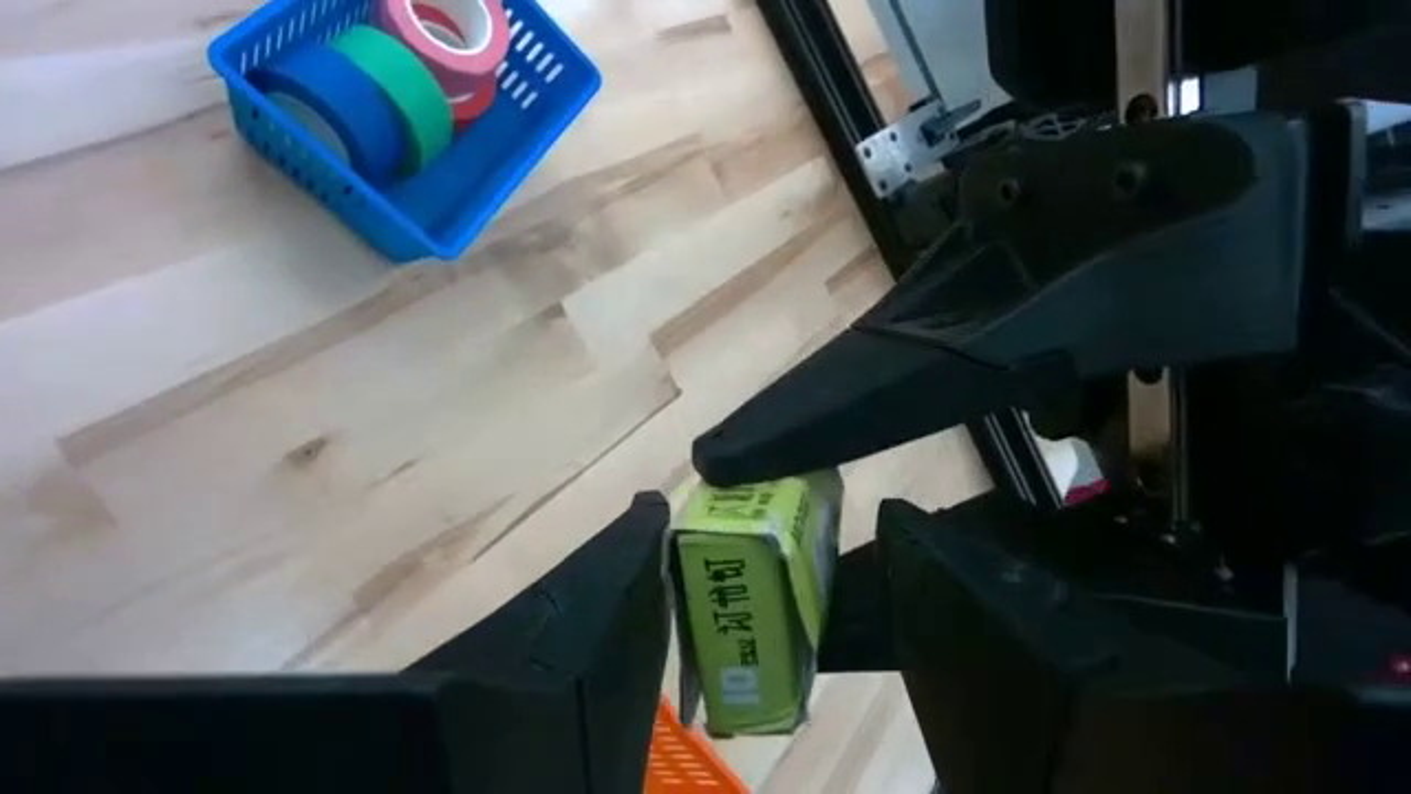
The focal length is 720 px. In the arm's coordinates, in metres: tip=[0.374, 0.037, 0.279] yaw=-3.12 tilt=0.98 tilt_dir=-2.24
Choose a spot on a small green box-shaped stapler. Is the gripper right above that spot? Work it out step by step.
Small green box-shaped stapler: at (752, 601)
Where the gripper would land: (777, 532)
Error right in the picture ≈ -0.021 m
Error up in the picture ≈ -0.013 m
Picture right, in the arm's axes = (cos(yaw), sin(yaw)) = (cos(-3.12), sin(-3.12)) = (-1.000, -0.022)
Picture up, in the arm's axes = (-sin(yaw), cos(yaw)) = (0.022, -1.000)
Move = error right × picture right + error up × picture up = -0.021 × (-1.000, -0.022) + (-0.013) × (0.022, -1.000) = (0.021, 0.013) m
Target = tip + move = (0.374, 0.037) + (0.021, 0.013) = (0.395, 0.050) m
Length of the move = √(0.021² + 0.013²) = 0.025 m
Lined up (within 0.02 m)? 0.025 ≥ 0.02, so no
